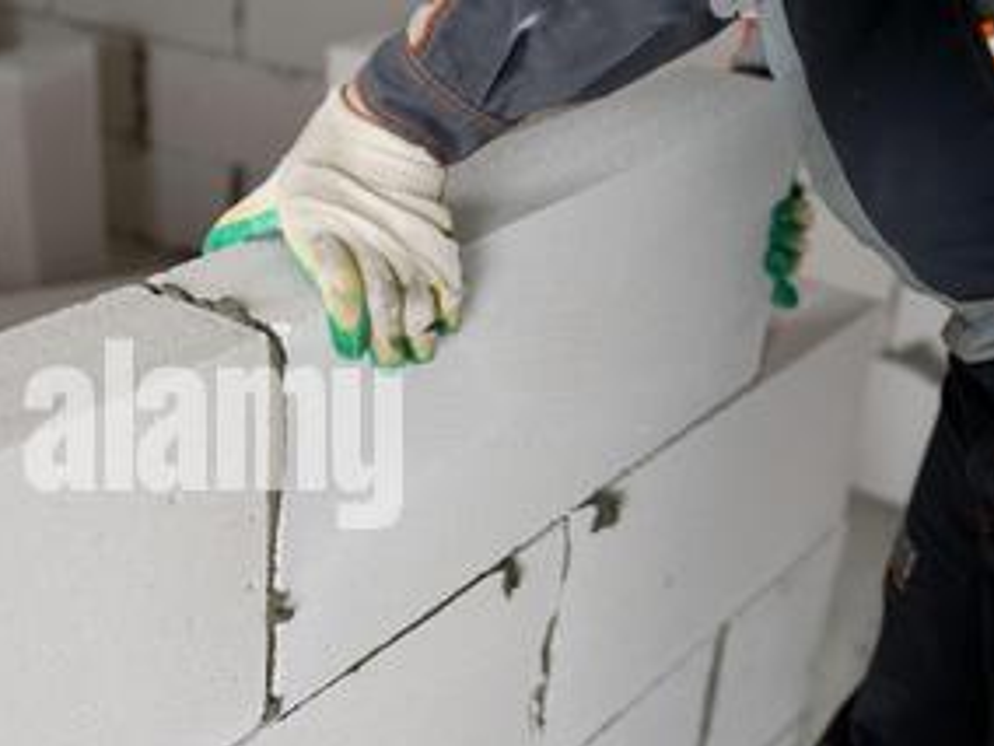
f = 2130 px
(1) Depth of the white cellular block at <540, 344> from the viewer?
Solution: Roughly 1.47 metres from the viewpoint.
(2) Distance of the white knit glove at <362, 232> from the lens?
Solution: Its depth is about 1.36 metres.
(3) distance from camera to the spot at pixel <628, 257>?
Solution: Somewhere near 1.51 metres.
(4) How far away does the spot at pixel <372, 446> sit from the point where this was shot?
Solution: Close to 1.38 metres.
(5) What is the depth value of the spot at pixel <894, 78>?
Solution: I'd estimate 1.34 metres.
